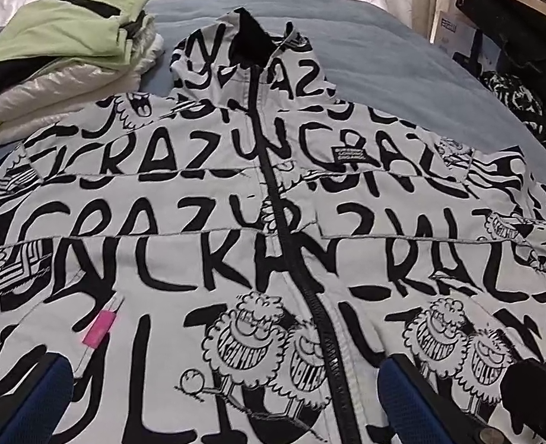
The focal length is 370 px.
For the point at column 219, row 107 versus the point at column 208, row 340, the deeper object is the point at column 219, row 107.
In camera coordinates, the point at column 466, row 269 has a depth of 0.331 metres.
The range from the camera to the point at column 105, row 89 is 0.464 metres.
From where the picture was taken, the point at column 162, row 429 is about 0.193 metres away.
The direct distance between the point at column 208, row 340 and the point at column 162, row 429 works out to 0.070 metres.
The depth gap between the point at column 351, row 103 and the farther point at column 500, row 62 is 0.387 metres.
